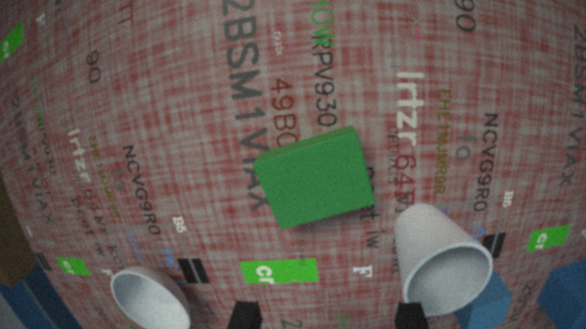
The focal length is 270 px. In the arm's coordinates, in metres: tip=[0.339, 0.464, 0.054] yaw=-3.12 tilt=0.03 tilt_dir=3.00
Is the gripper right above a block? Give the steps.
Block: pixel (315, 178)
Where the gripper would land: (325, 219)
Error right in the picture ≈ -0.008 m
Error up in the picture ≈ 0.050 m
Picture right, in the arm's axes = (cos(yaw), sin(yaw)) = (cos(-3.12), sin(-3.12)) = (-1.000, -0.022)
Picture up, in the arm's axes = (-sin(yaw), cos(yaw)) = (0.022, -1.000)
Move = error right × picture right + error up × picture up = -0.008 × (-1.000, -0.022) + 0.050 × (0.022, -1.000) = (0.009, -0.050) m
New position = tip + move = (0.339, 0.464) + (0.009, -0.050) = (0.348, 0.414) m
Distance to move = √(0.009² + (-0.050)²) = 0.051 m
Lined up (within 0.02 m)? 0.051 ≥ 0.02, so no
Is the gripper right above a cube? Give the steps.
Cube: pixel (486, 307)
Where the gripper would land: (325, 219)
Error right in the picture ≈ 0.166 m
Error up in the picture ≈ -0.084 m
Picture right, in the arm's axes = (cos(yaw), sin(yaw)) = (cos(-3.12), sin(-3.12)) = (-1.000, -0.022)
Picture up, in the arm's axes = (-sin(yaw), cos(yaw)) = (0.022, -1.000)
Move = error right × picture right + error up × picture up = 0.166 × (-1.000, -0.022) + (-0.084) × (0.022, -1.000) = (-0.168, 0.080) m
New position = tip + move = (0.339, 0.464) + (-0.168, 0.080) = (0.171, 0.544) m
Distance to move = √((-0.168)² + 0.080²) = 0.186 m
Lined up (within 0.02 m)? 0.186 ≥ 0.02, so no
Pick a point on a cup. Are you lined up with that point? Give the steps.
Cup: pixel (446, 269)
Where the gripper would land: (325, 219)
Error right in the picture ≈ 0.107 m
Error up in the picture ≈ -0.032 m
Picture right, in the arm's axes = (cos(yaw), sin(yaw)) = (cos(-3.12), sin(-3.12)) = (-1.000, -0.022)
Picture up, in the arm's axes = (-sin(yaw), cos(yaw)) = (0.022, -1.000)
Move = error right × picture right + error up × picture up = 0.107 × (-1.000, -0.022) + (-0.032) × (0.022, -1.000) = (-0.108, 0.030) m
New position = tip + move = (0.339, 0.464) + (-0.108, 0.030) = (0.231, 0.494) m
Distance to move = √((-0.108)² + 0.030²) = 0.112 m
Lined up (within 0.02 m)? 0.112 ≥ 0.02, so no
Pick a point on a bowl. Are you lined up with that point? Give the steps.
Bowl: pixel (152, 301)
Where the gripper would land: (325, 219)
Error right in the picture ≈ -0.224 m
Error up in the picture ≈ -0.120 m
Picture right, in the arm's axes = (cos(yaw), sin(yaw)) = (cos(-3.12), sin(-3.12)) = (-1.000, -0.022)
Picture up, in the arm's axes = (-sin(yaw), cos(yaw)) = (0.022, -1.000)
Move = error right × picture right + error up × picture up = -0.224 × (-1.000, -0.022) + (-0.120) × (0.022, -1.000) = (0.221, 0.125) m
New position = tip + move = (0.339, 0.464) + (0.221, 0.125) = (0.560, 0.589) m
Distance to move = √(0.221² + 0.125²) = 0.254 m
Lined up (within 0.02 m)? 0.254 ≥ 0.02, so no
